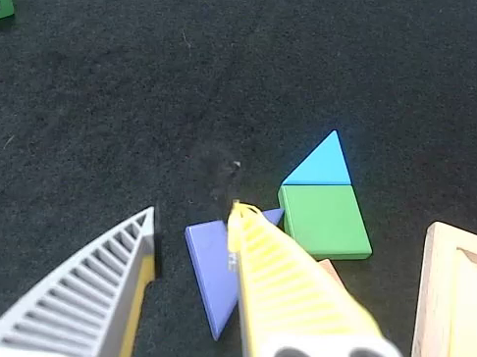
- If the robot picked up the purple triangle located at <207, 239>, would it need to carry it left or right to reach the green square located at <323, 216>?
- Right.
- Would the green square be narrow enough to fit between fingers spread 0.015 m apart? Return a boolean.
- False
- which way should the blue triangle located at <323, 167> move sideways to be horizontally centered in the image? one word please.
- Left.
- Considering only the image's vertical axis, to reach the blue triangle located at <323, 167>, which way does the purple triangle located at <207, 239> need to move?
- Up.
